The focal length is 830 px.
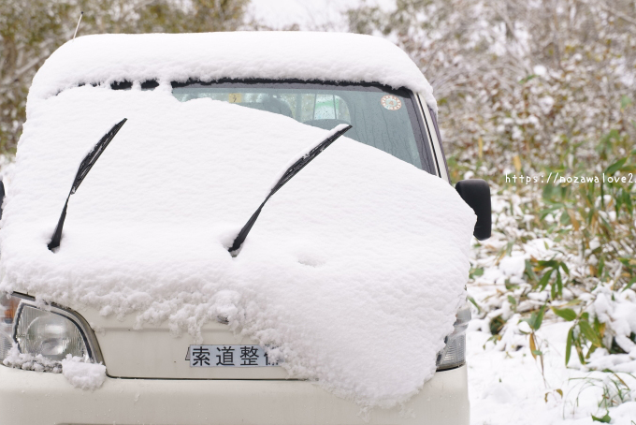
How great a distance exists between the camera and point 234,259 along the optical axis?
251 centimetres

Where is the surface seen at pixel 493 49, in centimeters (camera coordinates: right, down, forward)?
(432, -403, 2063)

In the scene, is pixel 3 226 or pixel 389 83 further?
pixel 389 83

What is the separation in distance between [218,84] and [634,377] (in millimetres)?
2703

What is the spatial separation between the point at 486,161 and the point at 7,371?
8001 mm

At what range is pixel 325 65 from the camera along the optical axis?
133 inches

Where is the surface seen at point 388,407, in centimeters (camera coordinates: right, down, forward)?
(21, 57, 248)

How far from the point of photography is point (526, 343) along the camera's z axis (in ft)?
17.8

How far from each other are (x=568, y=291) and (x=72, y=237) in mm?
3930

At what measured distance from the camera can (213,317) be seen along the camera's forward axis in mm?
2424

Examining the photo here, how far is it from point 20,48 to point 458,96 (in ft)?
54.2

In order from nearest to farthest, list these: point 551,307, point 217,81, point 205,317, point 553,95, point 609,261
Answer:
1. point 205,317
2. point 217,81
3. point 551,307
4. point 609,261
5. point 553,95

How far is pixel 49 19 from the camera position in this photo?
23.0 meters

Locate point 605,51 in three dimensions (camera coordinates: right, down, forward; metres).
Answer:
(3.84, -2.16, 11.28)

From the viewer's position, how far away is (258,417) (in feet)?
8.01

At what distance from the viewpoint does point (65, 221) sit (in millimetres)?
2705

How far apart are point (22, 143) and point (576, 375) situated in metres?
3.27

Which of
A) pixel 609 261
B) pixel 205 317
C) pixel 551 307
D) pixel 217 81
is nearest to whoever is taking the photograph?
pixel 205 317

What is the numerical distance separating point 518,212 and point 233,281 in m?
5.86

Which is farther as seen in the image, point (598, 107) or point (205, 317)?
point (598, 107)

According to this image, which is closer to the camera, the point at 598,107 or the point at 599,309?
the point at 599,309

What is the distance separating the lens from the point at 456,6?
19.9m

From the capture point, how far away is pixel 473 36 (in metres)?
20.4
